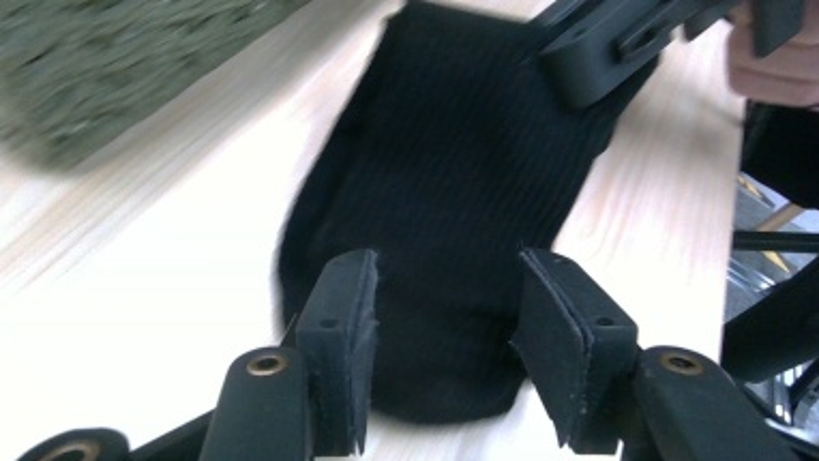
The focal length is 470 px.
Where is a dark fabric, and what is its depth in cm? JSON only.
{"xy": [442, 185], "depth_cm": 14.8}
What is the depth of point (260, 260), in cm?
14.4
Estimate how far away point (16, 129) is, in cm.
12.0
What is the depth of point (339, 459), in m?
0.126
